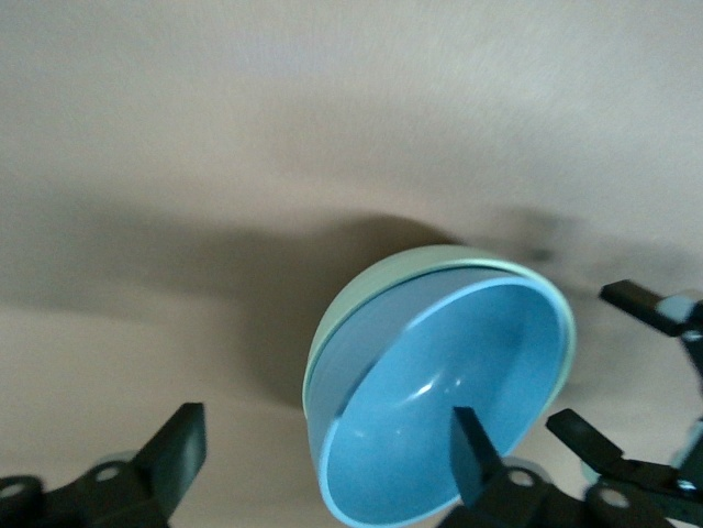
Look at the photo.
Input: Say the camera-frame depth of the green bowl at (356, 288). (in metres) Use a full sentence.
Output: From where the picture was taken, the green bowl at (356, 288) is about 0.188 m away.
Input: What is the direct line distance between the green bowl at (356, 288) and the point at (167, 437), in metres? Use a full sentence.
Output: The point at (167, 437) lies at a distance from the green bowl at (356, 288) of about 0.094 m.
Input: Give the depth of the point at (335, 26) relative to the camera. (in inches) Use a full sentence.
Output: The camera sees the point at (335, 26) at a depth of 6.8 in.
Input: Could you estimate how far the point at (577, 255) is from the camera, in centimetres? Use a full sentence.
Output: The point at (577, 255) appears at a camera distance of 24.6 cm.
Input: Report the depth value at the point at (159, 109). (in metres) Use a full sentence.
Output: Measured from the camera, the point at (159, 109) is 0.176 m away.
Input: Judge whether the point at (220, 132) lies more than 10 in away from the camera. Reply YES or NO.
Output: NO
